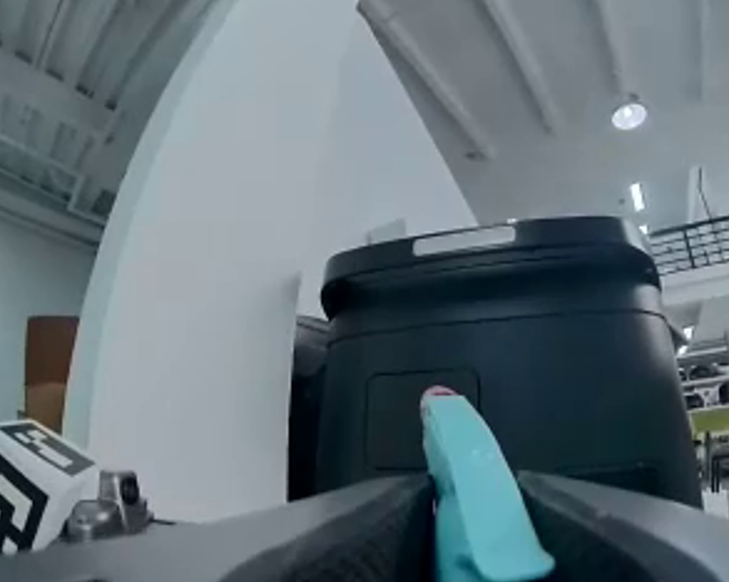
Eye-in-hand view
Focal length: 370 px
which is deeper the spot at <580, 135> or the spot at <650, 531>
Answer in a sentence. Answer: I think the spot at <580, 135>.
For the log: distance between the spot at <618, 429> and the spot at <583, 157>? Tell me briefly. Answer: Looks like 6.06 m.
Please determine whether the spot at <414, 578> is closer to the camera than the spot at <444, 195>. (Y/N) Answer: Y
So how far away from us is the spot at <618, 429> in this picture? Tell me briefly. Answer: Estimated at 0.34 m.
how far between the spot at <411, 26> and the spot at <580, 135>
Tell me briefly. Answer: Best guess: 3.06 m.
What's the distance to the spot at <583, 157> from the camera position? Tell me briefly. Answer: Approximately 5.02 m.
Please report the distance between the lens and the spot at <411, 26>. Tell me briefly. Answer: Roughly 4.30 m.
Now find how far the spot at <414, 578> is from the spot at <444, 195>. Tell me briefly. Answer: Estimated: 3.14 m.
